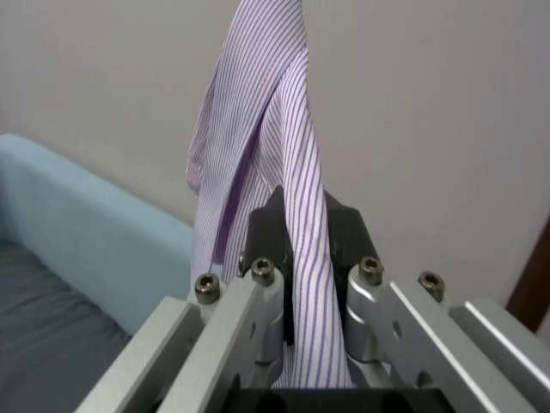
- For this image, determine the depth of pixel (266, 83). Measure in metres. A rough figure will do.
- approx. 0.15 metres
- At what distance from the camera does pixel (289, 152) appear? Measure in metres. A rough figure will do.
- approx. 0.12 metres
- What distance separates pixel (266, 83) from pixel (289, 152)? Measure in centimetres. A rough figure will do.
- approx. 4 centimetres
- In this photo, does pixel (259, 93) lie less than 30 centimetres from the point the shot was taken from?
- yes
